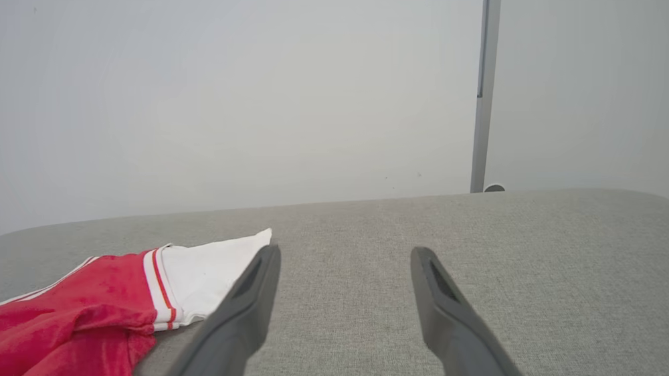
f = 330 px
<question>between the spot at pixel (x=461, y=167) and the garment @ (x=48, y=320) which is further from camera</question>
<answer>the spot at pixel (x=461, y=167)</answer>
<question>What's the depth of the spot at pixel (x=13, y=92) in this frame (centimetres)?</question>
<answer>64.8 cm</answer>
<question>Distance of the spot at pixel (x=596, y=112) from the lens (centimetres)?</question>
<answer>58.9 cm</answer>
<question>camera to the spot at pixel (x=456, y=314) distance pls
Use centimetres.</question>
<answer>7.6 cm</answer>
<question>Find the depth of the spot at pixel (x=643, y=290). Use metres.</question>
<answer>0.228 m</answer>
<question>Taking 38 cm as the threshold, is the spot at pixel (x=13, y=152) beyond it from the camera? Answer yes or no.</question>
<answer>yes</answer>
